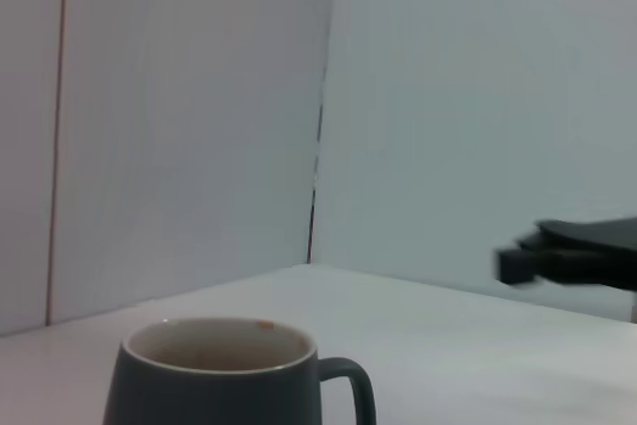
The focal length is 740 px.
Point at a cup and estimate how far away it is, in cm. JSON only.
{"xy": [207, 420], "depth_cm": 26.8}
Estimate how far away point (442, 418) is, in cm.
46.9
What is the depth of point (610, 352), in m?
0.652
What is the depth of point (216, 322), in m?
0.342
